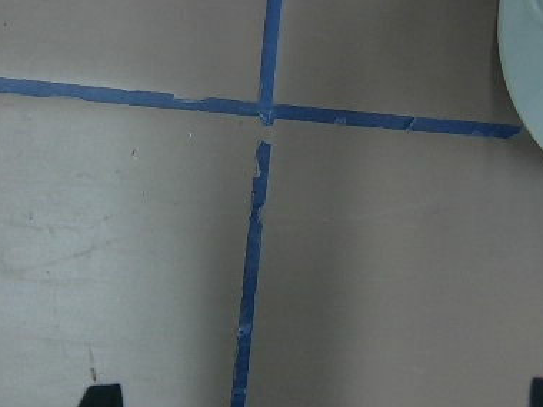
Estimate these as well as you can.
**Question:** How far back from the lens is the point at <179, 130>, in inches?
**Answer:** 17.5

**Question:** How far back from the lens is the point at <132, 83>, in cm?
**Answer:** 43.5

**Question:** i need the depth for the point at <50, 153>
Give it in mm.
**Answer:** 437

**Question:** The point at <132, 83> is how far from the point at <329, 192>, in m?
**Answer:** 0.154

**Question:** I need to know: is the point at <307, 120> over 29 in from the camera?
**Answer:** No.

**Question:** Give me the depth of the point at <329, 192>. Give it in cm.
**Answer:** 46.5

